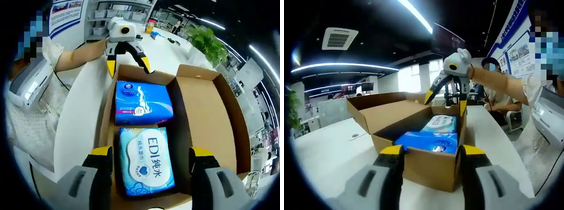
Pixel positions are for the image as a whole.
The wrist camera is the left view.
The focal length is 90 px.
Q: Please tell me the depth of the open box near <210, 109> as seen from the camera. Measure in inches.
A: Roughly 7.3 inches.
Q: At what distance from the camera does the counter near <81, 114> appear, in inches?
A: The camera is 7.5 inches from the counter near <81, 114>.
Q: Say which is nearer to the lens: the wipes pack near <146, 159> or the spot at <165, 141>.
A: The closer one is the wipes pack near <146, 159>.
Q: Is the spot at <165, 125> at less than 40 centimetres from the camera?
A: yes
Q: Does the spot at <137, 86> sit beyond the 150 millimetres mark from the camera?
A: yes
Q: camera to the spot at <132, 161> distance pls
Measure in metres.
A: Around 0.128 metres.
